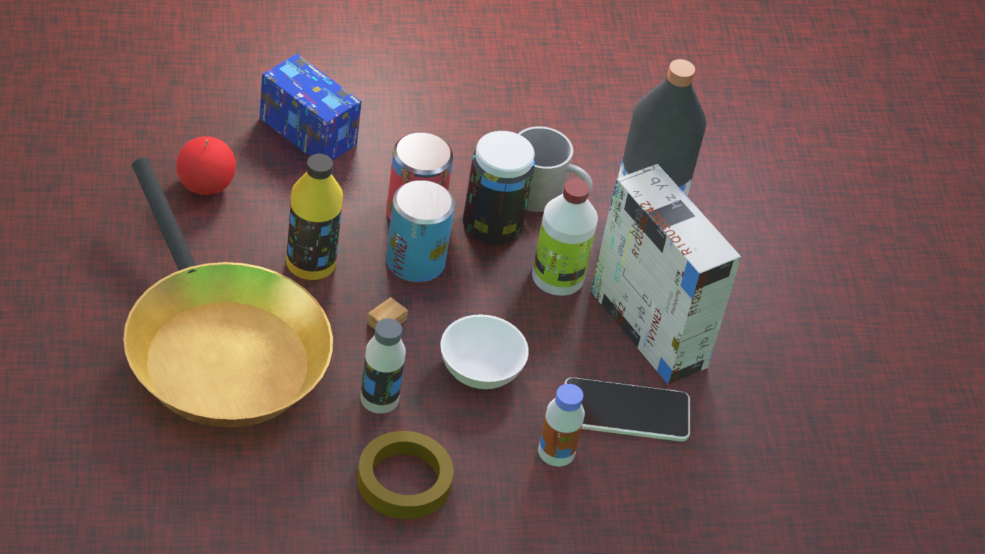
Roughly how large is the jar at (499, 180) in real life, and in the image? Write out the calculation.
Physical span ≈ 14.6 cm
Opposite edges: (489, 243), (508, 131)
Span in pixels = sqrt((508 - 489)^2 + (243 - 131)^2) = 114 px
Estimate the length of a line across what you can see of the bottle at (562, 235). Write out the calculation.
Physical span ≈ 6.4 cm
Opposite edges: (539, 231), (592, 242)
Span in pixels = sqrt((592 - 539)^2 + (242 - 231)^2) = 54 px
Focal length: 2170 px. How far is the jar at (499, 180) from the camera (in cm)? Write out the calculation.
Distance = focal length * physical span / span in pixels = 2170 * 14.6 / 114 = 277.9 cm
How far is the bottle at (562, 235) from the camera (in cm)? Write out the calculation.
Distance = focal length * physical span / span in pixels = 2170 * 6.4 / 54 = 257.2 cm
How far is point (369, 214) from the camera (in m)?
2.724
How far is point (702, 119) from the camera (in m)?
2.556
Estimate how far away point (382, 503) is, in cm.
239.8
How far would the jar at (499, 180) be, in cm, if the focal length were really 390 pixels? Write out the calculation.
Distance = focal length * physical span / span in pixels = 390 * 14.6 / 114 = 49.9 cm
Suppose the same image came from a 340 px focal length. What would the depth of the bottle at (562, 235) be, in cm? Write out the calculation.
Distance = focal length * physical span / span in pixels = 340 * 6.4 / 54 = 40.3 cm
